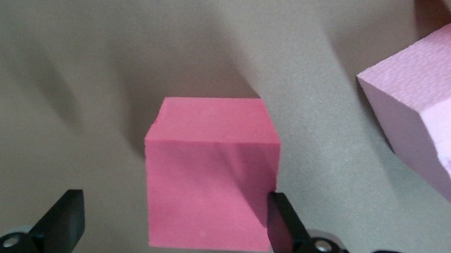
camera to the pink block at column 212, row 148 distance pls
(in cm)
It's roughly 13.7 cm from the lens.
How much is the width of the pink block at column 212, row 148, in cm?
Probably around 5.9 cm.
